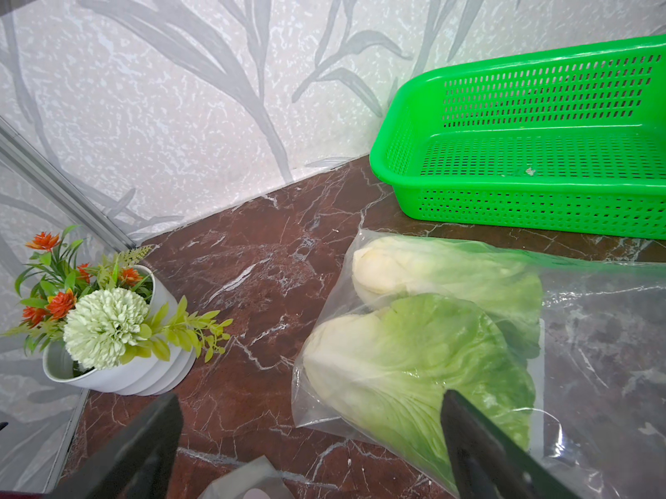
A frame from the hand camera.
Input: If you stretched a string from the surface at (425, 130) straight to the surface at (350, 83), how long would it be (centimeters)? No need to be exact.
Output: That's roughly 15 centimeters.
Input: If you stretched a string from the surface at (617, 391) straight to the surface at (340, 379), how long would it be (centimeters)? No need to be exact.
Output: That's roughly 23 centimeters.
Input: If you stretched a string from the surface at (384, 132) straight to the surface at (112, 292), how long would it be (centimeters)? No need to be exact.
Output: That's roughly 37 centimeters.
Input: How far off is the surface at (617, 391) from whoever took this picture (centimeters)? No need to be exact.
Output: Approximately 25 centimeters.
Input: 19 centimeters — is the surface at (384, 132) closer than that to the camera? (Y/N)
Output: N
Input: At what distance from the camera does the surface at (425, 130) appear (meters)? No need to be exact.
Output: Its depth is about 0.51 meters.
